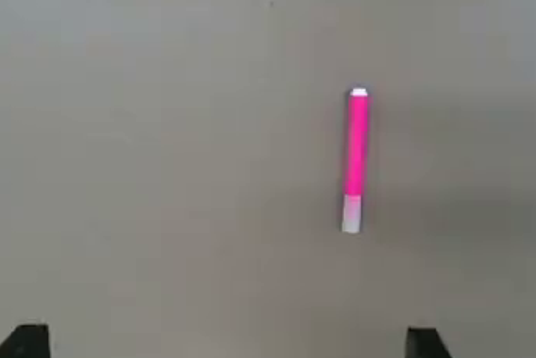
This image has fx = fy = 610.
How much lateral travel brings the tool tip in line with the small pink marker pen near (360, 96)? right: 8.6 centimeters
Up or down in the image to point at the small pink marker pen near (360, 96)? up
If we only count the gripper's forward direction, how far is the small pink marker pen near (360, 96) from the fingertips? approximately 38.5 centimeters
